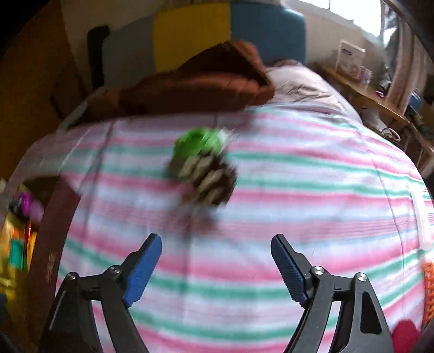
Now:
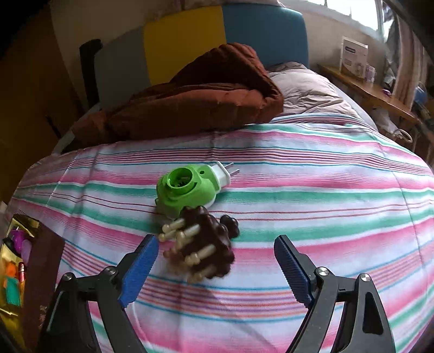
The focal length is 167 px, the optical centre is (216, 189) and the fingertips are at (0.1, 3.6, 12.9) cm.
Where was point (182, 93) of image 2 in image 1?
[193, 78]
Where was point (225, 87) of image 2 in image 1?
[228, 76]
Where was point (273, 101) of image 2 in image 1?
[266, 89]
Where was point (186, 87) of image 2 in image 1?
[195, 74]
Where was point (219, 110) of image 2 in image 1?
[222, 95]
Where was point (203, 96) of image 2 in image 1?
[209, 82]
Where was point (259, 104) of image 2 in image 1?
[255, 91]
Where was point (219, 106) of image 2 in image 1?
[223, 91]
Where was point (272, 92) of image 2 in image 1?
[265, 82]
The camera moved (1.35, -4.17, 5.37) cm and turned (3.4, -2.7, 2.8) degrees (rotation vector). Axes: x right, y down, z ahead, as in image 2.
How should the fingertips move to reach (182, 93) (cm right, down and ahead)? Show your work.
Same point in image 1: (193, 78)
Lens distortion: too large to triangulate
Depth by eye ≈ 23.1 cm
Right of the camera ≈ -5.3 cm
Down from the camera ≈ -15.3 cm
Offset = (right, down, depth) - fingertips = (-5.3, -15.3, 23.1) - (0.1, 3.6, 12.9) = (-5.4, -18.9, 10.2) cm
Between the fingers? no
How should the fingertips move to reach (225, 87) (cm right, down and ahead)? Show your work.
Same point in image 1: (228, 76)
Lens distortion: too large to triangulate
Depth by eye ≈ 24.1 cm
Right of the camera ≈ 1.5 cm
Down from the camera ≈ -17.0 cm
Offset = (right, down, depth) - fingertips = (1.5, -17.0, 24.1) - (0.1, 3.6, 12.9) = (1.4, -20.6, 11.2) cm
Between the fingers? no
